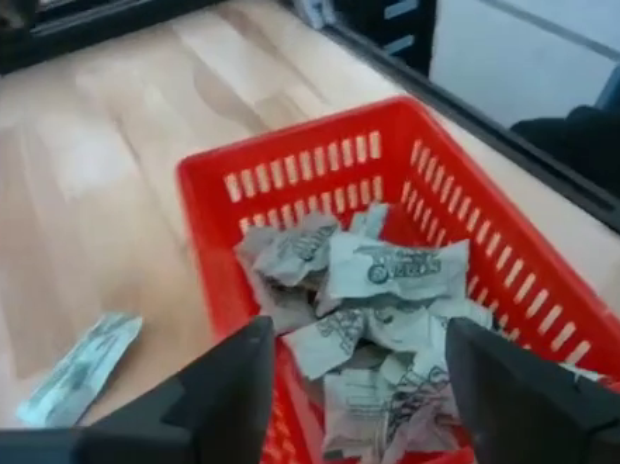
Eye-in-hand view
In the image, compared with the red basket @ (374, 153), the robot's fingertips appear lower.
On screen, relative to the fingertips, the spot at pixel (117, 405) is lower.
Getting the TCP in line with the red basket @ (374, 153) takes 16 mm right and 27 mm up.
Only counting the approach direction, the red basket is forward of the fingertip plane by 128 mm.
